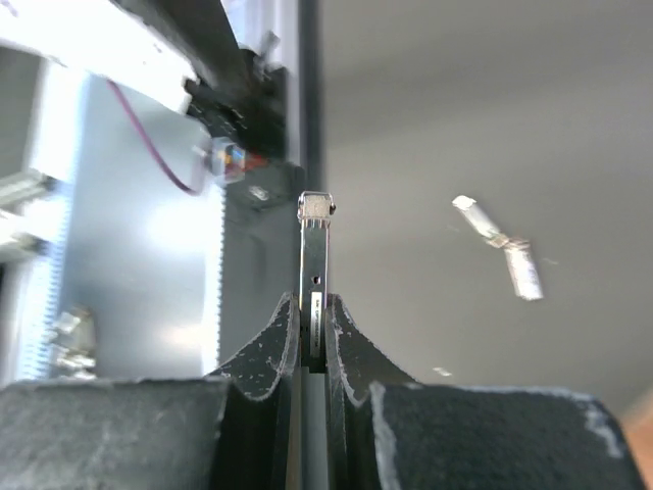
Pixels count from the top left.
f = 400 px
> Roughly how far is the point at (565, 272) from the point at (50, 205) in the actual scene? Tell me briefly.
Approximately 83.4 centimetres.
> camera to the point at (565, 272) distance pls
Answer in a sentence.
It's roughly 35.3 centimetres from the lens.
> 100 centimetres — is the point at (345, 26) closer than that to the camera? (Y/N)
Y
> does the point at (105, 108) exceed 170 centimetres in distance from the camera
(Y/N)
N
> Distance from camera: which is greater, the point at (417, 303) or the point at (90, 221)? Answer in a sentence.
I'd go with the point at (90, 221).
